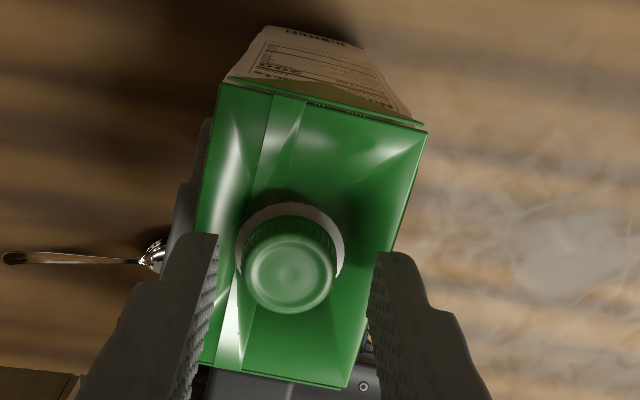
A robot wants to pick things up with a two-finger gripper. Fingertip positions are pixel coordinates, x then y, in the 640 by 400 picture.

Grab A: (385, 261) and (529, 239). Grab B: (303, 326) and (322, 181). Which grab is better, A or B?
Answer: B

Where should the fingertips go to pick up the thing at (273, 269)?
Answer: [[204, 251], [372, 257]]

